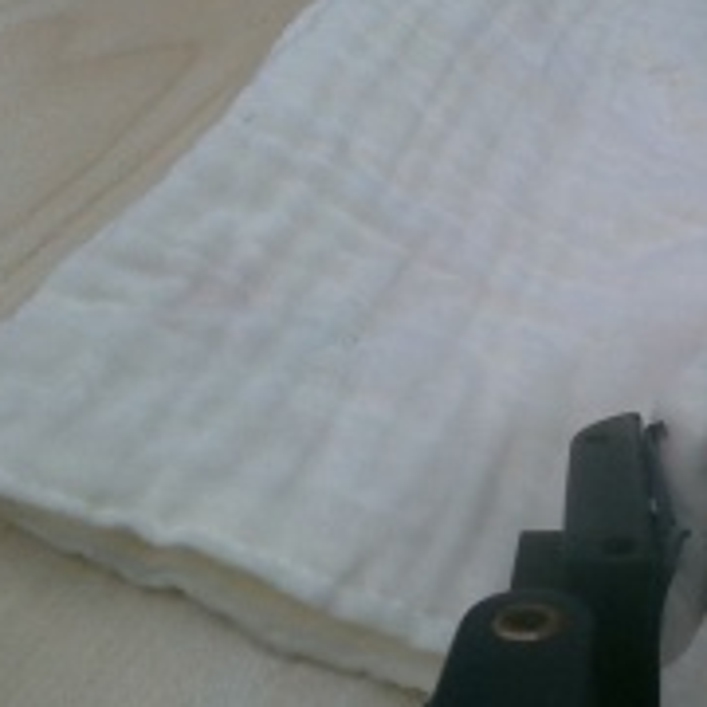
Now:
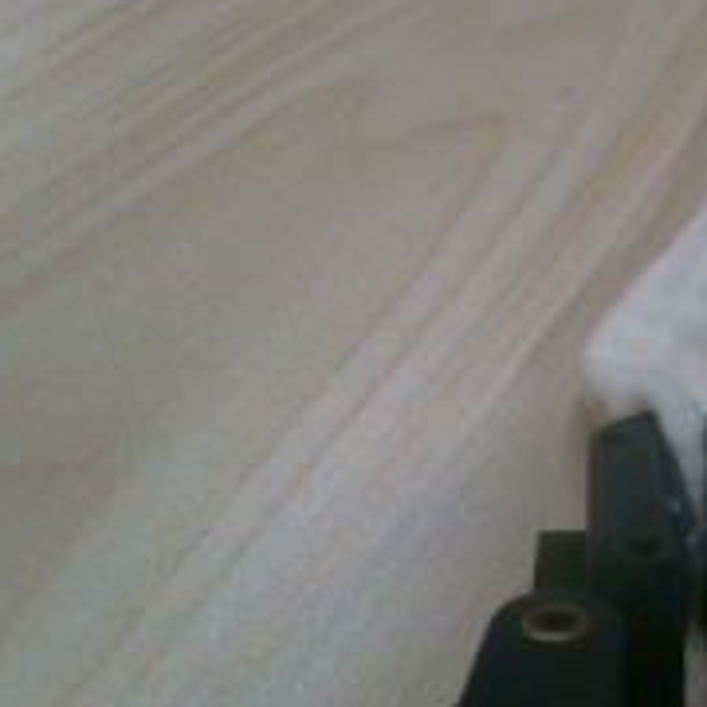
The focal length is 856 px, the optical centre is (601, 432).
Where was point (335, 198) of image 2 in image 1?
[30, 104]
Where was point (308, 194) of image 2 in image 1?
[6, 101]
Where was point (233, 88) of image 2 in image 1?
out of view
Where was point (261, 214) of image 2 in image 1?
out of view
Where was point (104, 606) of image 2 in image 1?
out of view
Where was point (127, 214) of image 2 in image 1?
out of view
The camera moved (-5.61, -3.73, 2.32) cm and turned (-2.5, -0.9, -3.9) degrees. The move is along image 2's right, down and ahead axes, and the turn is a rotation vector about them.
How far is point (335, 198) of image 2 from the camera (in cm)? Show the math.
In image 1: (30, 104)
Lens distortion: small
Corrected for the turn = (30, 104) rotated by (2.5, 0.9, 3.9) degrees = (64, 26)
Parallax in x = 64 − 335 = -271 px
Pixels from centre = 64 − 601 = -537 px
Depth = (focal length × move right − pixels from centre × move ahead) ÷ parallax = (856 × (-5.61) − (-537) × 2.32) ÷ (-271) = (-4802.16 − (-1245.84)) ÷ (-271) = -3556.32 ÷ (-271) = 13.1 cm
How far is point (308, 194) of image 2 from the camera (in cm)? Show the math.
In image 1: (6, 101)
Lens distortion: too large to triangulate
Depth ≈ 12.7 cm
